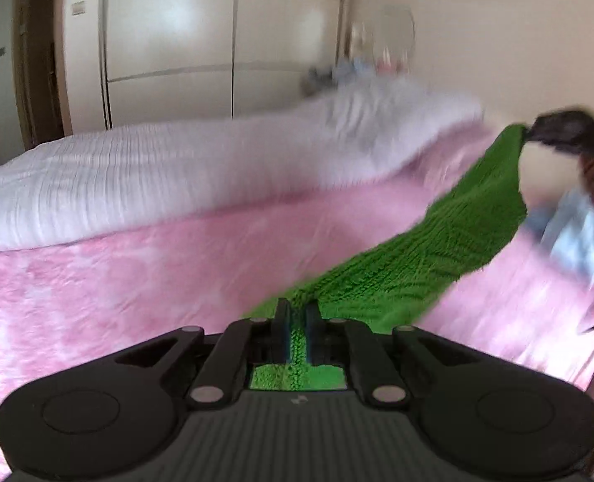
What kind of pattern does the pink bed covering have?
Mottled pink and white patches
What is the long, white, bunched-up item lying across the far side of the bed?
A white quilt
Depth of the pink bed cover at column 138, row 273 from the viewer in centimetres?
59cm
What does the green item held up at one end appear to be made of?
It appears to be made of soft fabric.
